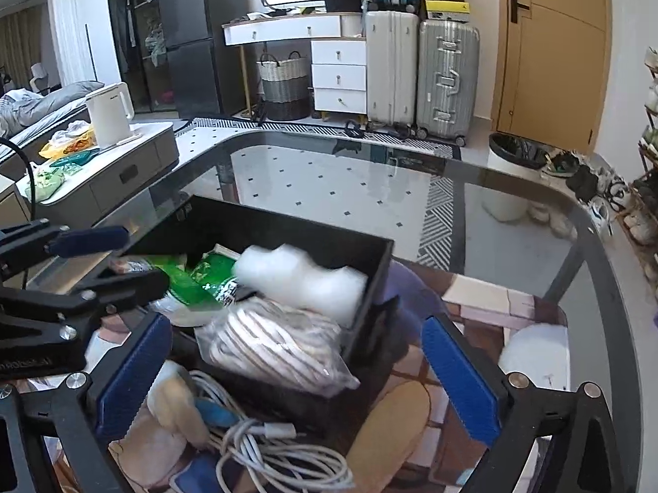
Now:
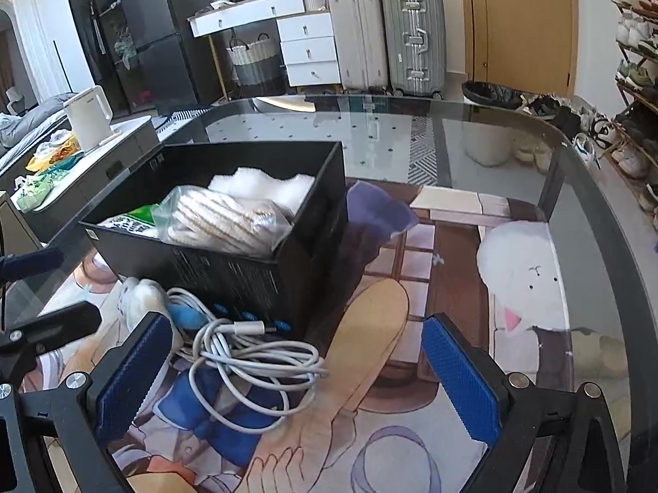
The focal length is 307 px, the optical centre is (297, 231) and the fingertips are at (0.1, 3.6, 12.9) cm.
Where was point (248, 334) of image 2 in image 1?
[279, 438]
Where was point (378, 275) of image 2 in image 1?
[404, 376]
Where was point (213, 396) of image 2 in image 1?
[233, 481]
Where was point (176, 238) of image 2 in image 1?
[222, 361]
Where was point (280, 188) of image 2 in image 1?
[325, 280]
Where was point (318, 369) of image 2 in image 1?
[347, 487]
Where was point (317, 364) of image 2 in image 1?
[346, 479]
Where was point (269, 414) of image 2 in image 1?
out of view
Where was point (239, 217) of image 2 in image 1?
[299, 363]
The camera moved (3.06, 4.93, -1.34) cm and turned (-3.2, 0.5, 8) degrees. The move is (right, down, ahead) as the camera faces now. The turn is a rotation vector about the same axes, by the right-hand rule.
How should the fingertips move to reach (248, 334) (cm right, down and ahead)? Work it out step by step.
In image 1: (279, 438)
Lens distortion: too large to triangulate
Depth by eye ~ 16.0 cm
Right of the camera ~ -2.7 cm
Down from the camera ~ 5.6 cm
Offset = (right, down, depth) - fingertips = (-2.7, 5.6, 16.0) - (0.1, 3.6, 12.9) = (-2.8, 2.0, 3.1) cm
Between the fingers? no
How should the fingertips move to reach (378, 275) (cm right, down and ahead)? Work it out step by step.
In image 1: (404, 376)
Lens distortion: too large to triangulate
Depth by eye ~ 20.8 cm
Right of the camera ~ 5.6 cm
Down from the camera ~ 3.1 cm
Offset = (right, down, depth) - fingertips = (5.6, 3.1, 20.8) - (0.1, 3.6, 12.9) = (5.5, -0.5, 7.9) cm
Between the fingers? no
